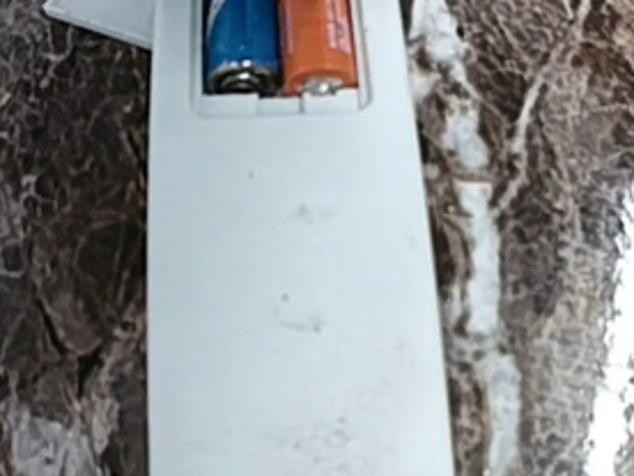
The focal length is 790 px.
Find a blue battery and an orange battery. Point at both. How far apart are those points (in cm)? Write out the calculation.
Blue battery: pixel (242, 37), depth ≈ 10.8 cm
Orange battery: pixel (320, 49), depth ≈ 10.6 cm
Gap in the image plane ≈ 1.1 cm
Depth gap = 10.8 − 10.6 = 0.2 cm
Total distance = √(gap in the image plane² + depth gap²) = √(1.1² + 0.2²) = 1.1 cm
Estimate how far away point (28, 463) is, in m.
0.106
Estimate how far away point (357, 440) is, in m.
0.086
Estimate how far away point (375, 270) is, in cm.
9.4
